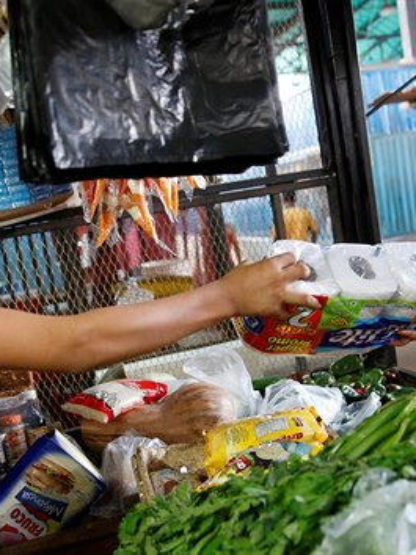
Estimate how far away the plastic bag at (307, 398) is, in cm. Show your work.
Opposite edges: (264, 394), (344, 407)
True span ~ 35.8 cm
Apparent span = sqrt((344 - 264)**2 + (407 - 394)**2) = 81 px
Focal length ~ 660 px
Depth = focal length * true span / apparent span = 660 * 35.8 / 81 = 291.7 cm
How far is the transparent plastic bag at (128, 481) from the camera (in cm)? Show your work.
Opposite edges: (143, 436), (100, 515)
True span ~ 38.2 cm
Apparent span = sqrt((143 - 100)**2 + (515 - 436)**2) = 90 px
Depth = focal length * true span / apparent span = 660 * 38.2 / 90 = 280.1 cm
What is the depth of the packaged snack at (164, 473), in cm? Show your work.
Opposite edges: (133, 472), (205, 472)
True span ~ 27.1 cm
Apparent span = 205 - 133 = 72 px
Depth = focal length * true span / apparent span = 660 * 27.1 / 72 = 248.4 cm
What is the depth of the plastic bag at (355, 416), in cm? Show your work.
Opposite edges: (330, 430), (379, 395)
True span ~ 25.9 cm
Apparent span = sqrt((379 - 330)**2 + (430 - 395)**2) = 60 px
Depth = focal length * true span / apparent span = 660 * 25.9 / 60 = 284.9 cm
